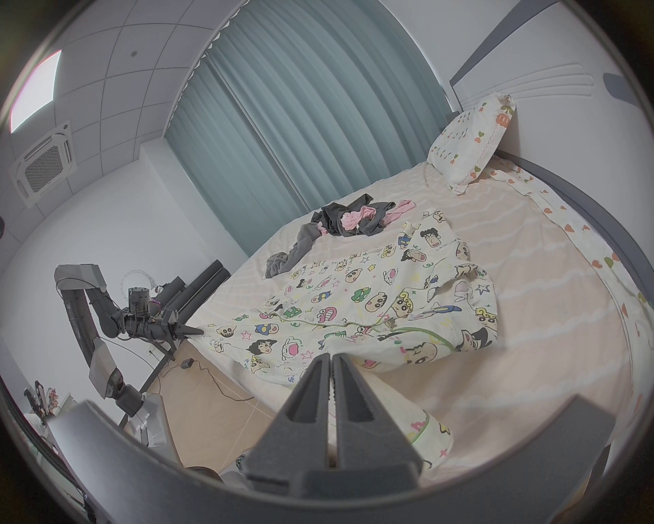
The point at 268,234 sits 2.45 m from the camera.
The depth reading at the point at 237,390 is 0.89 m.
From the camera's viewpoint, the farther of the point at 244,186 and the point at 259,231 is the point at 259,231.
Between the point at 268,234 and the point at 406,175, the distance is 1.99 m.
